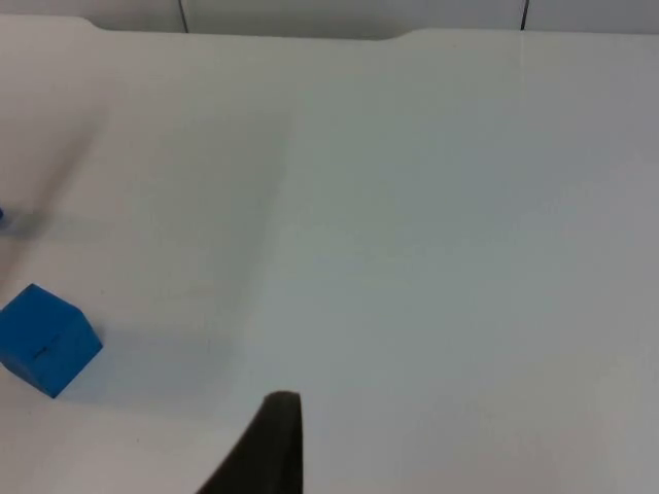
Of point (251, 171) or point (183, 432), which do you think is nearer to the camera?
point (183, 432)

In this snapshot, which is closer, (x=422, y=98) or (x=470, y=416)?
(x=470, y=416)

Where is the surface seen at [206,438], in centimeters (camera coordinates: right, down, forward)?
(-8.1, 11.6, 41.9)

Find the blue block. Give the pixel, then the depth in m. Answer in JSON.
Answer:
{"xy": [46, 340], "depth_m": 0.419}

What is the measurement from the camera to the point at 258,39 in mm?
739

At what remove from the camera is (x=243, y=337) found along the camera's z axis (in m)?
0.470

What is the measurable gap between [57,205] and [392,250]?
0.307 metres

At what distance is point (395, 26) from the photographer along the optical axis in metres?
0.747

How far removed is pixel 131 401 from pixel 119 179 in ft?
0.785

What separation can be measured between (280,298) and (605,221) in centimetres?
27.7

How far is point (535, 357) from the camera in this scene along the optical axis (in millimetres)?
445

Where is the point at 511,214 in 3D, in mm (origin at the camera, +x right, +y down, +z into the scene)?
(156, -43, 537)

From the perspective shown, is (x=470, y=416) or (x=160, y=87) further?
(x=160, y=87)

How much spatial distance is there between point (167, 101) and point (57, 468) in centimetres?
40.0

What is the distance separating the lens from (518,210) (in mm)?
539

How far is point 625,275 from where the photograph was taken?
19.23 inches

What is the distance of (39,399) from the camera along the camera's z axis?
0.446 metres

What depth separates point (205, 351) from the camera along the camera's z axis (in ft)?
1.520
